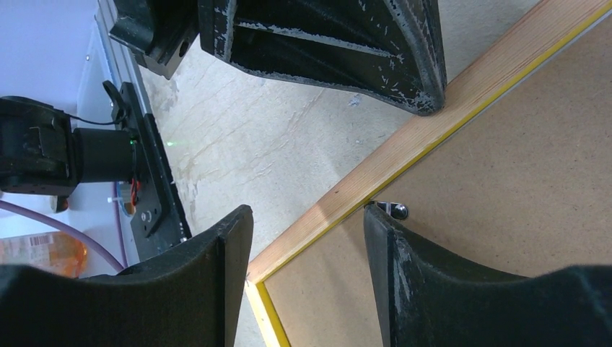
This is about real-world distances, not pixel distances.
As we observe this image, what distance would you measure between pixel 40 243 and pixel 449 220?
70.6 centimetres

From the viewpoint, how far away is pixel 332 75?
11.4 centimetres

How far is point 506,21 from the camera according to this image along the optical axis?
0.400 feet

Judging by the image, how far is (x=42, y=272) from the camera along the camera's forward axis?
3.7cm

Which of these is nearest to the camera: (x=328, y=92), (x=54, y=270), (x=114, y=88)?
(x=328, y=92)

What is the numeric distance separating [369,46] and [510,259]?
3.61 inches

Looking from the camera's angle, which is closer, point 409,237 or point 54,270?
point 409,237

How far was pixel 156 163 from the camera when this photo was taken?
0.358 m

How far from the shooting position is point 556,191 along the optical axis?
10.5 centimetres

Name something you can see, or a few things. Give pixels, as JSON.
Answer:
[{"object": "small metal clip", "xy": [395, 210]}]

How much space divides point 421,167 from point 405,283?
0.214ft

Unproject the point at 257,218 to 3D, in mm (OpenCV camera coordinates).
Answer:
(-42, 30, 239)

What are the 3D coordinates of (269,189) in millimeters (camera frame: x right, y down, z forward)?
(-31, 7, 227)

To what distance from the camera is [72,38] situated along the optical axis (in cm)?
52.4

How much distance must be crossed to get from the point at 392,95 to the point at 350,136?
0.199 feet

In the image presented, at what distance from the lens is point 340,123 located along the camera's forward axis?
181 mm

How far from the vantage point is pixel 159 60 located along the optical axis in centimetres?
8.7

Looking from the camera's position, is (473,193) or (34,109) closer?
(473,193)
